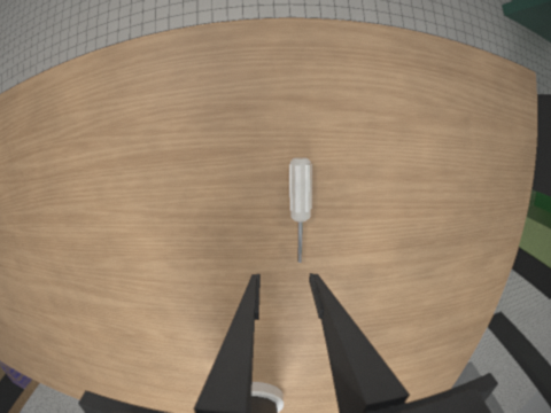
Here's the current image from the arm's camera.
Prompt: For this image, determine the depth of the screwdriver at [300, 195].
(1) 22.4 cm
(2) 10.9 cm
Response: 1

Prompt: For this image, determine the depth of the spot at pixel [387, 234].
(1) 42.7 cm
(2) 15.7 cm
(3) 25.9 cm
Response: 3

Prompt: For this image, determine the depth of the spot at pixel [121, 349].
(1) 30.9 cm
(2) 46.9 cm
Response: 1

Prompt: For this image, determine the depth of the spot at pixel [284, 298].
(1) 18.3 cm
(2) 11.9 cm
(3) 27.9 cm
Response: 3

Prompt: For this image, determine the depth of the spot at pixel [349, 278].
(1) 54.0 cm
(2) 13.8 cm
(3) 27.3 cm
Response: 3

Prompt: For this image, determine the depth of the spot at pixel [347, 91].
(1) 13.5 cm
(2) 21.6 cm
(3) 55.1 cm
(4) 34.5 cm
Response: 2

